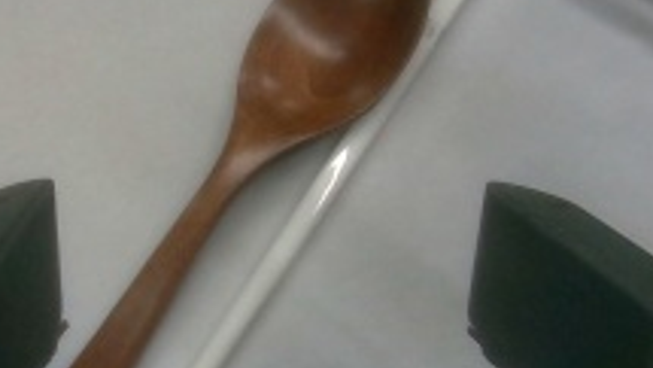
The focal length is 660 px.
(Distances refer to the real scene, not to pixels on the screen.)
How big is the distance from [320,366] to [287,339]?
0.010 metres

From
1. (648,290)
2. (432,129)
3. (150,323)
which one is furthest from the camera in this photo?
(432,129)

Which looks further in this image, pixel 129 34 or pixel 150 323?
pixel 129 34

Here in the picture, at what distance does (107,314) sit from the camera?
0.162 m

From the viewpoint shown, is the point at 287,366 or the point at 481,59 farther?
the point at 481,59

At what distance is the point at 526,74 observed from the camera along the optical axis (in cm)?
18.8

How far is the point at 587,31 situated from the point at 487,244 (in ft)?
0.371

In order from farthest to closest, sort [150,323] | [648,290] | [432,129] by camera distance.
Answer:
[432,129], [150,323], [648,290]

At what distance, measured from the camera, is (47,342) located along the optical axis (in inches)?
3.49

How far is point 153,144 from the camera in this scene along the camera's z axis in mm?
176

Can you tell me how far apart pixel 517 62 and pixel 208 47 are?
84mm

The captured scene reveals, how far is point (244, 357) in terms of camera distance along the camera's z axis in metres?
0.162

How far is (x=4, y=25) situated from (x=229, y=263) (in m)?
0.100

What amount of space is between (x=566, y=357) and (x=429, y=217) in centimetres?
9.0

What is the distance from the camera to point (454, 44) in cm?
18.9

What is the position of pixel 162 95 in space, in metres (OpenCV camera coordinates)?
(-0.046, -0.025, 0.180)

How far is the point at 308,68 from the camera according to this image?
16.9 centimetres

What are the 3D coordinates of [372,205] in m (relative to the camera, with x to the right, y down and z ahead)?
(0.011, 0.005, 0.175)

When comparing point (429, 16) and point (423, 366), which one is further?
point (429, 16)

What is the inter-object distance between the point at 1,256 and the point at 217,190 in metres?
0.092

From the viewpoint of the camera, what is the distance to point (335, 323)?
16.6 centimetres

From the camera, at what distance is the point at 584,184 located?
180 mm

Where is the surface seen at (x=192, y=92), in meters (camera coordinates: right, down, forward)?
(-0.037, -0.026, 0.181)
